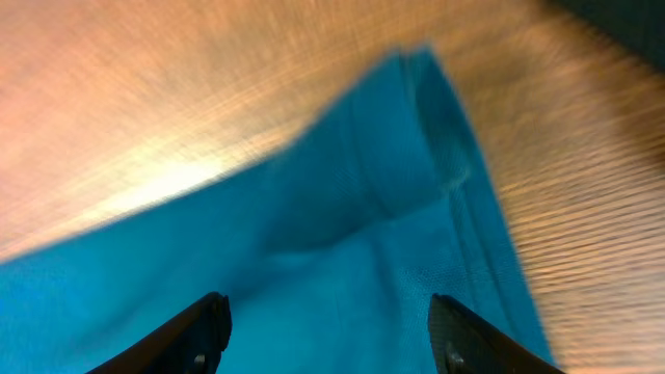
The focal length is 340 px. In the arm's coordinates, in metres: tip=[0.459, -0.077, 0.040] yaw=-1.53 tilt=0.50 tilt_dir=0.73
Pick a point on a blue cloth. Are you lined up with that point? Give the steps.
Blue cloth: pixel (351, 228)
Going straight down, the gripper lands at: (368, 262)
Gap right in the image ≈ -0.007 m
Gap up in the image ≈ 0.014 m
Image right, in the arm's axes = (cos(yaw), sin(yaw)) = (cos(-1.53), sin(-1.53)) = (0.041, -0.999)
Image up, in the arm's axes = (-sin(yaw), cos(yaw)) = (0.999, 0.041)
Move = gap right × image right + gap up × image up = -0.007 × (0.041, -0.999) + 0.014 × (0.999, 0.041) = (0.014, 0.008) m
New position = tip + move = (0.459, -0.077) + (0.014, 0.008) = (0.473, -0.069) m
Distance to move = √(0.014² + 0.008²) = 0.016 m
Lined up (within 0.02 m)? 0.016 < 0.02, so yes
